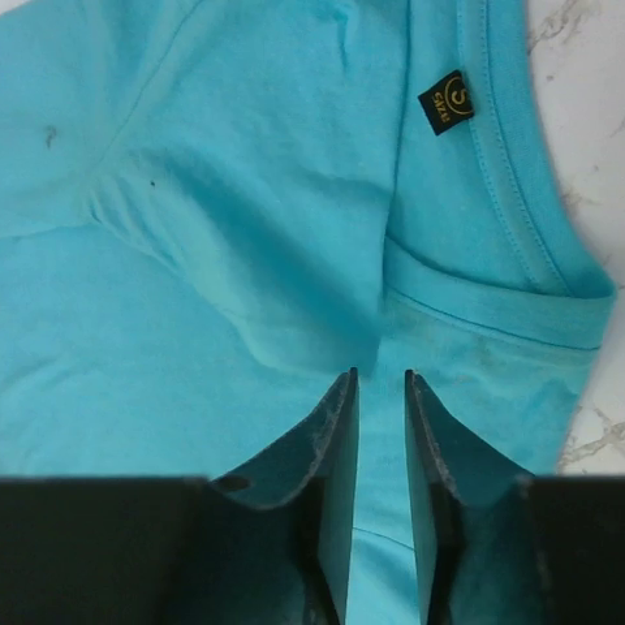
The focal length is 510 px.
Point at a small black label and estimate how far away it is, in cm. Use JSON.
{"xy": [445, 100], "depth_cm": 17.4}
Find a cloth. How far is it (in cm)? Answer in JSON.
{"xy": [233, 235], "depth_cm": 22.1}
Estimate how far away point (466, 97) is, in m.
0.173
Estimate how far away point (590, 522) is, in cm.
3.2
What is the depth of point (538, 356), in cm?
19.0
